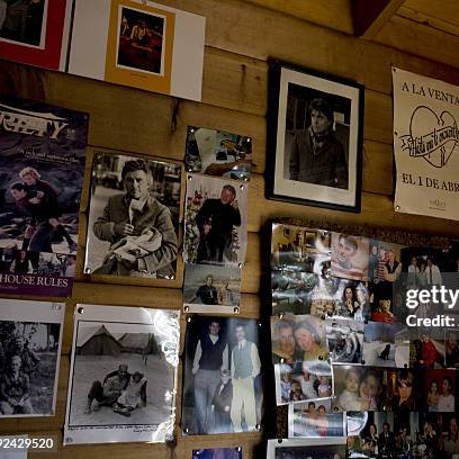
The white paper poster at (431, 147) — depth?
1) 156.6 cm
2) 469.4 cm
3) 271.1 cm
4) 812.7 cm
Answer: 3
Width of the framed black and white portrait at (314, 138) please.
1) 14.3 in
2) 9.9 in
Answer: 2
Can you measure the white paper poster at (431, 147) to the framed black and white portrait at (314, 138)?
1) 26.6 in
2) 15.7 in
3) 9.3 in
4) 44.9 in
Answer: 2
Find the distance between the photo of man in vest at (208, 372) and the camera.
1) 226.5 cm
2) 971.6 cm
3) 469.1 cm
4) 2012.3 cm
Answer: 1
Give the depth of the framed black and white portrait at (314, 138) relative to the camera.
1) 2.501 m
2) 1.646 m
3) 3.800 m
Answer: 1
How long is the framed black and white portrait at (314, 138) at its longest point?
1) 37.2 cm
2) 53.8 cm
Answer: 1
